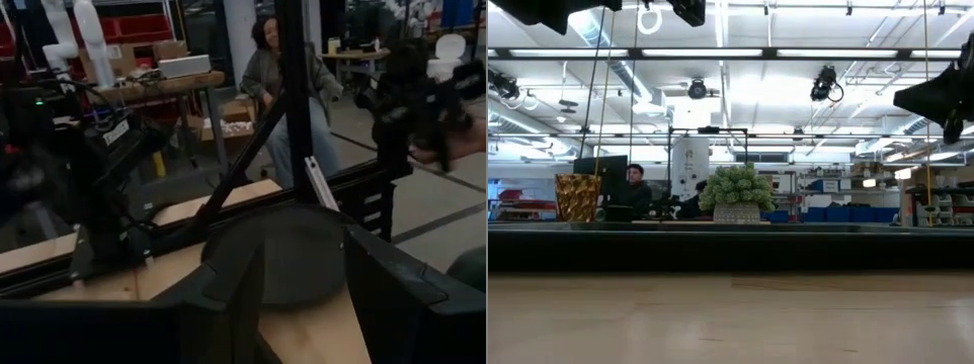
In the gripper's own frame, what's the up/down move from the current aim to the round black plate at pixel (x=294, y=257)?
down: 9 in
What is the depth gap between the gripper fingertips and the round black plate at pixel (x=294, y=257), along the approach direction only?
13 in
